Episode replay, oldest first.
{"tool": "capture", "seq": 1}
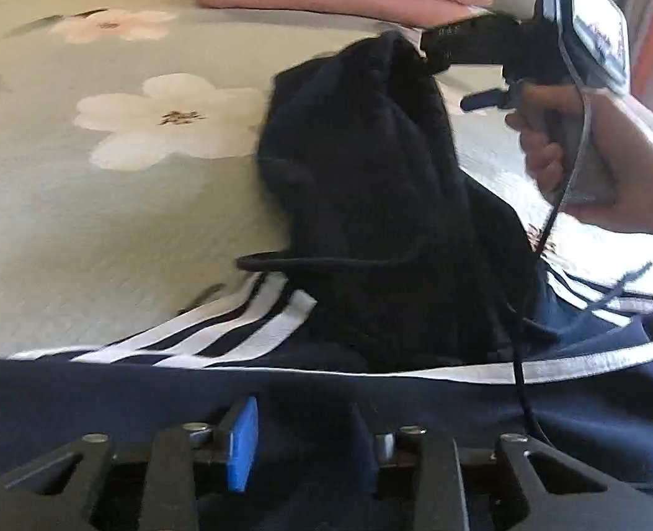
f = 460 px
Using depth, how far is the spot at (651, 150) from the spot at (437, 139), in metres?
0.182 m.
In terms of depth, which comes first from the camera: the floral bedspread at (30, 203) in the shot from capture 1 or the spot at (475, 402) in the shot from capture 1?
The spot at (475, 402) in the shot from capture 1.
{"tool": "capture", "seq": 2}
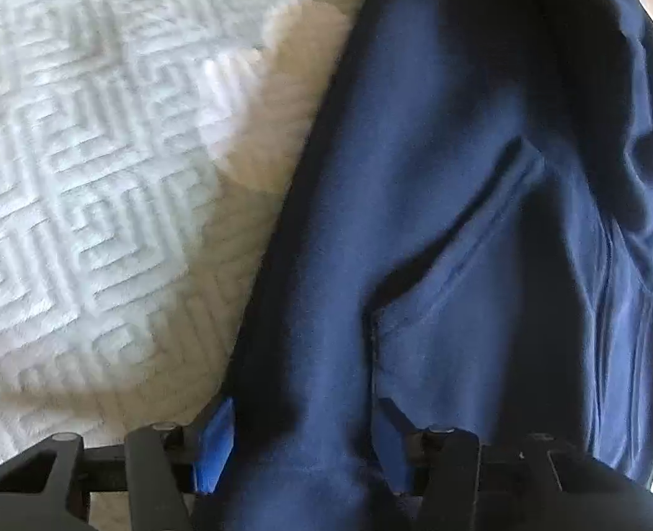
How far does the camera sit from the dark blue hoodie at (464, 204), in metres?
0.211 m.
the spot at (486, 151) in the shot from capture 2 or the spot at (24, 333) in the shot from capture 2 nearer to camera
The spot at (24, 333) in the shot from capture 2.
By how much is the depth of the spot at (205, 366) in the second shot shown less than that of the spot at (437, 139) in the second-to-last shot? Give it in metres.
0.212 m.
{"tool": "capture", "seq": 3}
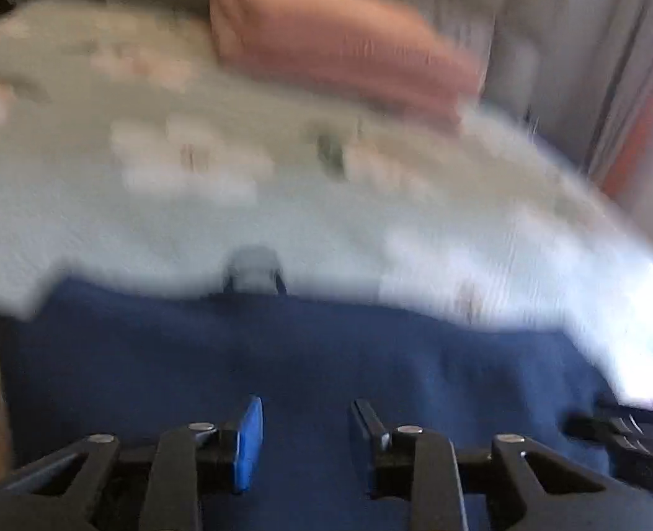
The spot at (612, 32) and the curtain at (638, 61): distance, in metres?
0.211 m.
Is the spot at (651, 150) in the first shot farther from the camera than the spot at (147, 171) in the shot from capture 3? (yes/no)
No.
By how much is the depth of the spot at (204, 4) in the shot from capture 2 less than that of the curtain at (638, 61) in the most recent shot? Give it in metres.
1.315 m.
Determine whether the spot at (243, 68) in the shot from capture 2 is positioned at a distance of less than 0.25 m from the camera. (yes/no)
Yes.
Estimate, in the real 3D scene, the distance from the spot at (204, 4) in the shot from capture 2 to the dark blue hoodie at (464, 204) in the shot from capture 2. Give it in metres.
0.147 m.
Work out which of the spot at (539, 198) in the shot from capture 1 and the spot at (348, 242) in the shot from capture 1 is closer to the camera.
The spot at (348, 242) in the shot from capture 1.
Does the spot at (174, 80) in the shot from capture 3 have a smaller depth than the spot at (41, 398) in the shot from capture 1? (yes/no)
No.
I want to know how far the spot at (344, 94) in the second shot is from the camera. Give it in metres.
0.183 m.
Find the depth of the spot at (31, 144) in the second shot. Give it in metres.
0.131 m.
